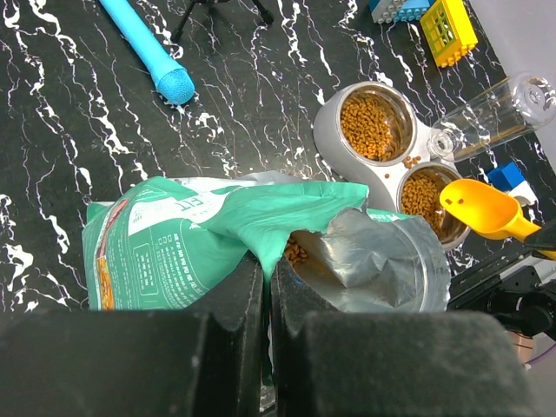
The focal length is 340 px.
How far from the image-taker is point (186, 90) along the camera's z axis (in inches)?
18.58

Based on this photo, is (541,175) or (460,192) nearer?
(460,192)

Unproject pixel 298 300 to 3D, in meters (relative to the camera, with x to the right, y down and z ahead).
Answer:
(0.007, 0.022, 0.086)

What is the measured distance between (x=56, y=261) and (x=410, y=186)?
0.52 metres

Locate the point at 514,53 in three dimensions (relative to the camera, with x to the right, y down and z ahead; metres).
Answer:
(0.465, -0.302, 0.642)

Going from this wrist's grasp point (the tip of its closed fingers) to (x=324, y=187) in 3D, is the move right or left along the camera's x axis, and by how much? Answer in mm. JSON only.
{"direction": "right", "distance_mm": 29}

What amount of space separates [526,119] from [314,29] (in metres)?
0.36

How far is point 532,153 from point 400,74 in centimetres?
30.0

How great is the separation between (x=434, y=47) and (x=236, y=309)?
0.69 m

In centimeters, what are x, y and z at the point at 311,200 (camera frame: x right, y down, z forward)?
(1.9, -0.5, 16.3)

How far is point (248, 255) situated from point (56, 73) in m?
0.50

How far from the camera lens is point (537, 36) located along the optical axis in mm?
602

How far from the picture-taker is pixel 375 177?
0.50 metres

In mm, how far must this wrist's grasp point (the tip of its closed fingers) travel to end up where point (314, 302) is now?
66

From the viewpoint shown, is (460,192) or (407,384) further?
(460,192)

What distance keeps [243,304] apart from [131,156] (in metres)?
0.45

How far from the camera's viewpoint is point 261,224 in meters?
0.14

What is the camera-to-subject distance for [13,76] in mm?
457

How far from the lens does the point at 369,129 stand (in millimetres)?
539

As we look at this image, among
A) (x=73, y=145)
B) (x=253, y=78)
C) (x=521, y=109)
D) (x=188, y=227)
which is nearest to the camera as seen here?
(x=188, y=227)

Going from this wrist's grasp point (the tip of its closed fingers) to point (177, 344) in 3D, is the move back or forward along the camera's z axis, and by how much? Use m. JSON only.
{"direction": "back", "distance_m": 0.113}

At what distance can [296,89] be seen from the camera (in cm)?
54.7

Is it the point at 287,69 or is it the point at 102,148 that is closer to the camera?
the point at 102,148

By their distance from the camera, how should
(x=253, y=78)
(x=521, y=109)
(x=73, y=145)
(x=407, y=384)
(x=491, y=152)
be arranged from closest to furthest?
(x=407, y=384) < (x=521, y=109) < (x=73, y=145) < (x=253, y=78) < (x=491, y=152)

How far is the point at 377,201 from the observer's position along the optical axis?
520mm

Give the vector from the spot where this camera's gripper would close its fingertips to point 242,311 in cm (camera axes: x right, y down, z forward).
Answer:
(-0.5, 0.5, -7.2)

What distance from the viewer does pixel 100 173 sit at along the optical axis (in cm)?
46.3
